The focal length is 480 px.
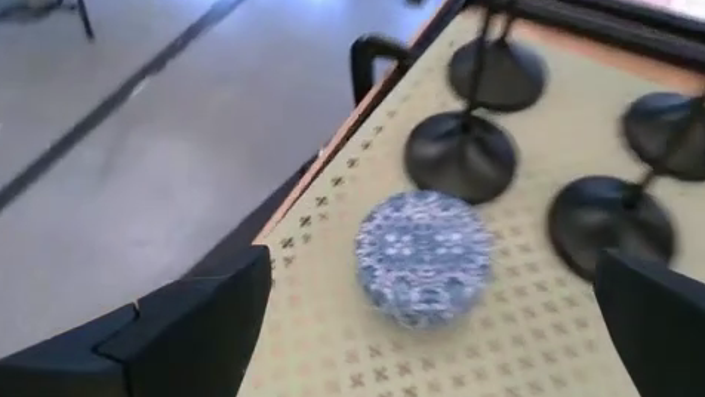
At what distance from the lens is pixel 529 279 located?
0.808ft

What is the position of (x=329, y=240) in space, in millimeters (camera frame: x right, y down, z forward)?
(-12, 23, 269)

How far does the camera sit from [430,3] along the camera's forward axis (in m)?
1.993

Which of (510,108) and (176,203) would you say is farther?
(176,203)

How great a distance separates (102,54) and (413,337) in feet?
6.753

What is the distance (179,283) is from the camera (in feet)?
0.282

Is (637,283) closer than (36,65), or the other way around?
(637,283)

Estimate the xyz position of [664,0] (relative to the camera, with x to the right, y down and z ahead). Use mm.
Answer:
(393, -249, 565)

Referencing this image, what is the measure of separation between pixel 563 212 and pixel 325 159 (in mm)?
249

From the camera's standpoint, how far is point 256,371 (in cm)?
23.2

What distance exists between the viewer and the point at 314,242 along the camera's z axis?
10.58 inches

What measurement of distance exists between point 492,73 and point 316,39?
5.579 ft

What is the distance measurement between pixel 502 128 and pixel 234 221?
1.234 meters

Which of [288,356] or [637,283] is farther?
[288,356]

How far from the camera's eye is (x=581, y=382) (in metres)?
0.217

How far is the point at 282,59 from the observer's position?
1.843 m

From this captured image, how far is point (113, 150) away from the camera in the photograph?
5.357ft

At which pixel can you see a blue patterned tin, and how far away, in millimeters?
(422, 257), 215 millimeters
